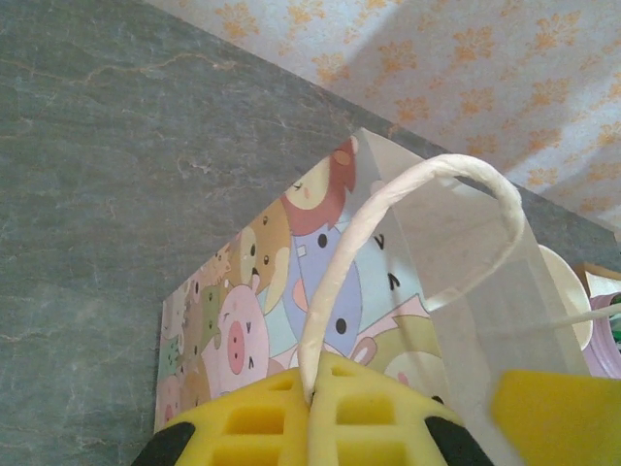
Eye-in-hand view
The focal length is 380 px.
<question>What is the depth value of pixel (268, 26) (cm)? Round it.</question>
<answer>About 51 cm.</answer>
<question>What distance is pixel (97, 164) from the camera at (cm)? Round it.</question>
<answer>About 39 cm.</answer>
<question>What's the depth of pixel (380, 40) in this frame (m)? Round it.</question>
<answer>About 0.50 m.</answer>
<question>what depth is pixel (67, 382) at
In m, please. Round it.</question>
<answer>About 0.31 m.</answer>
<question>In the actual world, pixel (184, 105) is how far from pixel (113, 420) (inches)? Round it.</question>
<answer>About 14 in.</answer>
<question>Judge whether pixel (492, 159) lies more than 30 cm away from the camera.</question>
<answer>Yes.</answer>
